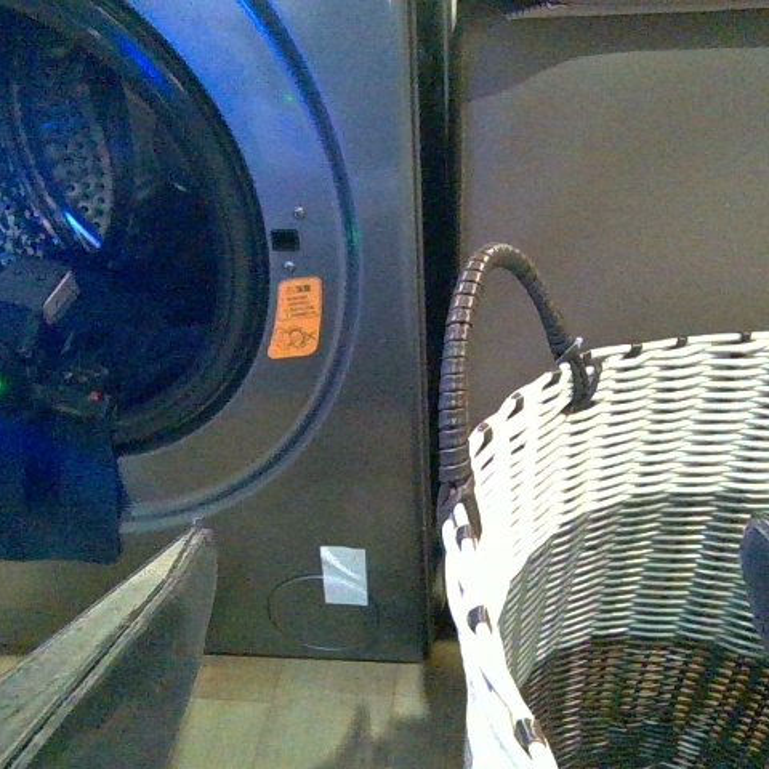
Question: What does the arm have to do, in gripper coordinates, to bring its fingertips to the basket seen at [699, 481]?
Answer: 7.5 in right, 8.1 in down, 10.9 in forward.

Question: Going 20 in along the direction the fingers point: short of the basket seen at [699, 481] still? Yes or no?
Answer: No.

